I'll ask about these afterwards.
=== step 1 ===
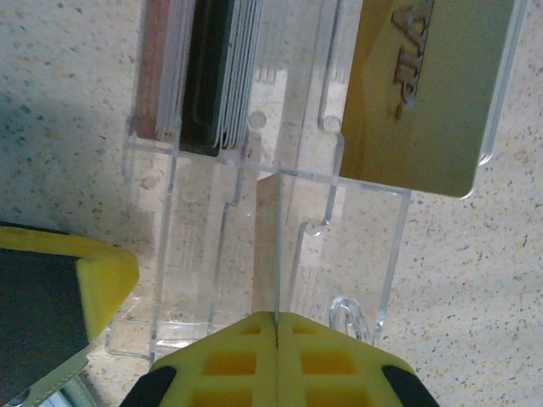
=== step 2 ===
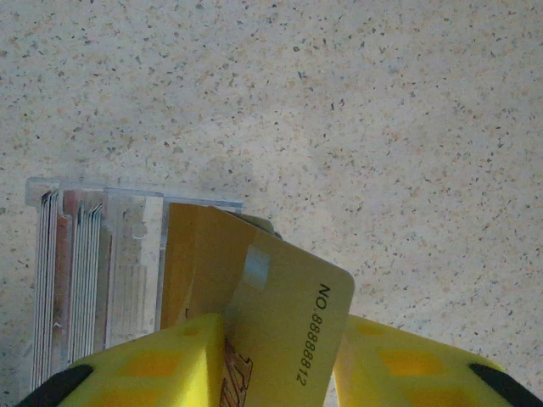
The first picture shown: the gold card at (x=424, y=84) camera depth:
84 mm
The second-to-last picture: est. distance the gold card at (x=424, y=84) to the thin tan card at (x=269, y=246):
60 mm
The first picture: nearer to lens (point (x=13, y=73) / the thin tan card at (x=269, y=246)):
the thin tan card at (x=269, y=246)
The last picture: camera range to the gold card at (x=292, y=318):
79 mm
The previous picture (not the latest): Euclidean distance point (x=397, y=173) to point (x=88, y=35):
164 mm
